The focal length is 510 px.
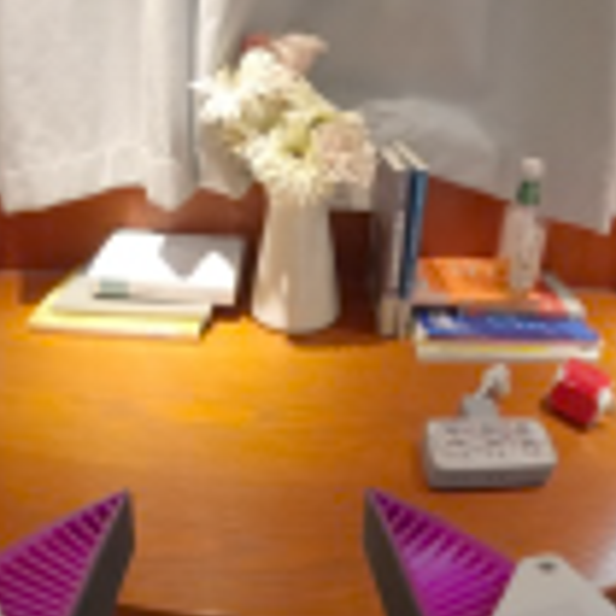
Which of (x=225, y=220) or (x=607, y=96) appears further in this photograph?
(x=225, y=220)

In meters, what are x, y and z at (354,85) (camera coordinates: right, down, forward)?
(0.080, -0.340, 0.736)

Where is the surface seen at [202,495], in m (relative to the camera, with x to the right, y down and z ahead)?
(-0.097, 0.180, 0.461)

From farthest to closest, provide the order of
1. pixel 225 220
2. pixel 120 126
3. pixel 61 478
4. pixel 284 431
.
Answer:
pixel 225 220
pixel 120 126
pixel 284 431
pixel 61 478

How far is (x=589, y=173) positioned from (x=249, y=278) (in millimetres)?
563

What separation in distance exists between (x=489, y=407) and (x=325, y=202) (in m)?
0.348

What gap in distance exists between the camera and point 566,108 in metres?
0.649

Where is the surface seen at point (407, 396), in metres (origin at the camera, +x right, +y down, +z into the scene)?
(0.122, 0.105, 0.606)

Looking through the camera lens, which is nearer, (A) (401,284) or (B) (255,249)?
(A) (401,284)

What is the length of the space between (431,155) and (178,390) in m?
0.507

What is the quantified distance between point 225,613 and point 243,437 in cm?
21.2

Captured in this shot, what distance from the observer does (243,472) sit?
493mm

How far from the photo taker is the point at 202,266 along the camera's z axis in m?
0.754

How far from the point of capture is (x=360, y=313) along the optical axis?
0.776 m

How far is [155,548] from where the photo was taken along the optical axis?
0.401 m

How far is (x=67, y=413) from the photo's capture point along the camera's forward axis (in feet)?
1.795

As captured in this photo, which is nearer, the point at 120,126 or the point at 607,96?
the point at 607,96

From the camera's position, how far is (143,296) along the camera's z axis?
2.390 feet

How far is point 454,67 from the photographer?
717 mm

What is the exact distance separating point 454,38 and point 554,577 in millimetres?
778

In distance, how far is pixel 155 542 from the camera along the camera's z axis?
407 millimetres

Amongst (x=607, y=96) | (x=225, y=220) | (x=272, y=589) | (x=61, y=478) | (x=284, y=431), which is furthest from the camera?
(x=225, y=220)

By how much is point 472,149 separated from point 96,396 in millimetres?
647
